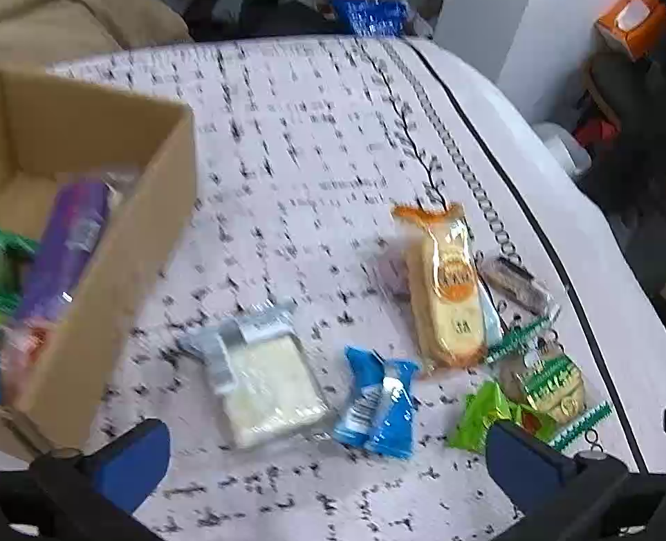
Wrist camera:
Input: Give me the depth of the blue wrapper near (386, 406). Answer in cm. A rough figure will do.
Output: The depth of the blue wrapper near (386, 406) is 25 centimetres.
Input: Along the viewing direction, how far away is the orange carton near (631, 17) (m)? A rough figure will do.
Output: In camera coordinates, the orange carton near (631, 17) has a depth of 0.72 metres.
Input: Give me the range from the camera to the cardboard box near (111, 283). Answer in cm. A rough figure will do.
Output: The cardboard box near (111, 283) appears at a camera distance of 22 centimetres.
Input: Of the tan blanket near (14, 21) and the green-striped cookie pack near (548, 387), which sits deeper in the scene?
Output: Between the tan blanket near (14, 21) and the green-striped cookie pack near (548, 387), the more distant from the lens is the tan blanket.
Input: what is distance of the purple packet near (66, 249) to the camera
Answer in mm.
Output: The purple packet near (66, 249) appears at a camera distance of 267 millimetres.
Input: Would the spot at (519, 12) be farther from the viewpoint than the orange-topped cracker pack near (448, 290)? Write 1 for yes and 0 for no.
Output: 1
